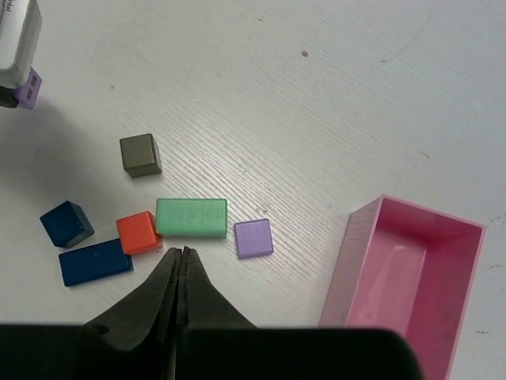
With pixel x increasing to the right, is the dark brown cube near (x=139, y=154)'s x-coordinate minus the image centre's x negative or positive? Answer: Negative.
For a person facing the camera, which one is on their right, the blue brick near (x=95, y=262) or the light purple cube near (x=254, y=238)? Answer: The blue brick.
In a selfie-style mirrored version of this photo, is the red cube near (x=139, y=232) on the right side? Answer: Yes.
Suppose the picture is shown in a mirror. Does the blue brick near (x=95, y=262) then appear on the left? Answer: No.
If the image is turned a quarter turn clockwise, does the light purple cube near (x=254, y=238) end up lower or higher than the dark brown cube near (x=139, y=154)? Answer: Lower.
